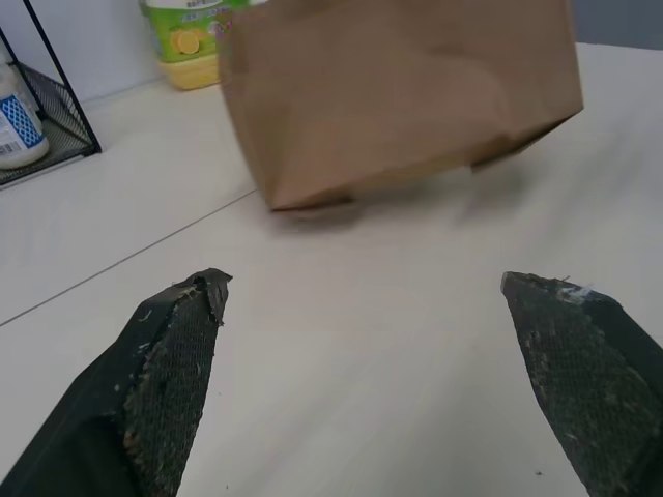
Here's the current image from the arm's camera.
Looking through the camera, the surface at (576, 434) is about 74 mm away.
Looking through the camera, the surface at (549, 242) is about 270 mm away.
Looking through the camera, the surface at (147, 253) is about 303 mm away.
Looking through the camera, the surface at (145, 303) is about 77 mm away.
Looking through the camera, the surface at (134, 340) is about 67 mm away.
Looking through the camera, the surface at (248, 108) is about 259 mm away.
